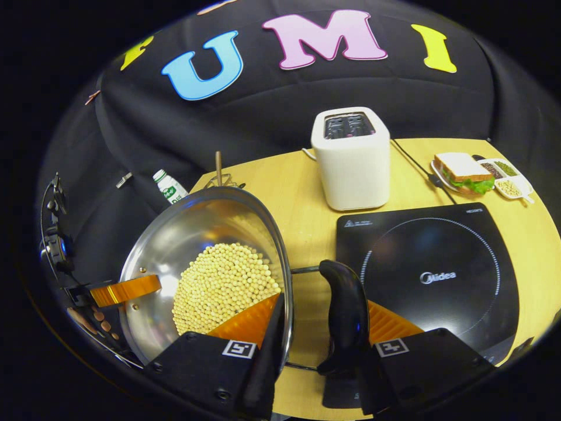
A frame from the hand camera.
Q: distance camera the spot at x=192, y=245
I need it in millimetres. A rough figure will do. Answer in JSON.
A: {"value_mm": 239}
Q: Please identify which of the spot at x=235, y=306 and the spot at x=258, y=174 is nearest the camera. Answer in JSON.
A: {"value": "spot at x=235, y=306"}
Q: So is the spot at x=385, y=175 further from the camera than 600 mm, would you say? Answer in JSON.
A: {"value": false}
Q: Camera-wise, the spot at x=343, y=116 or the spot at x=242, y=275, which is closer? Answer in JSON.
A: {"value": "spot at x=242, y=275"}
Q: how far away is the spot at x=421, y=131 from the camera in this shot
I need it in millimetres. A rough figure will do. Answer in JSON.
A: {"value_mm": 528}
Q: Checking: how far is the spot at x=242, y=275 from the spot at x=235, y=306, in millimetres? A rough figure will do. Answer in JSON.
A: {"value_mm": 39}
